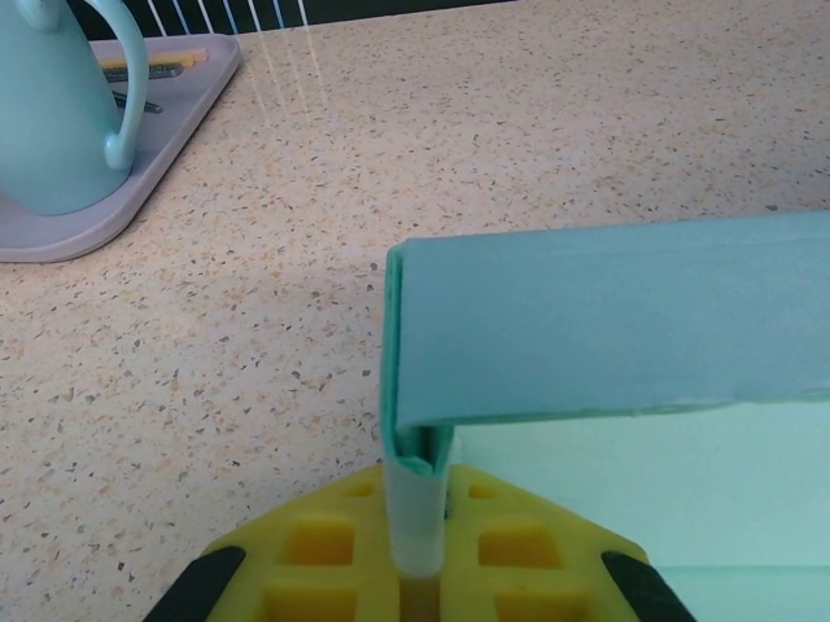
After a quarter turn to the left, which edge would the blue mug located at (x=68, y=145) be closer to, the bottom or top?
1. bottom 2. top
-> 1
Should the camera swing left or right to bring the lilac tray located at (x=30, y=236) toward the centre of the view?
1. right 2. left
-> 2
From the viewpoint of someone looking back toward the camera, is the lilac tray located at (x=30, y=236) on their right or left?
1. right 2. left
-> 1
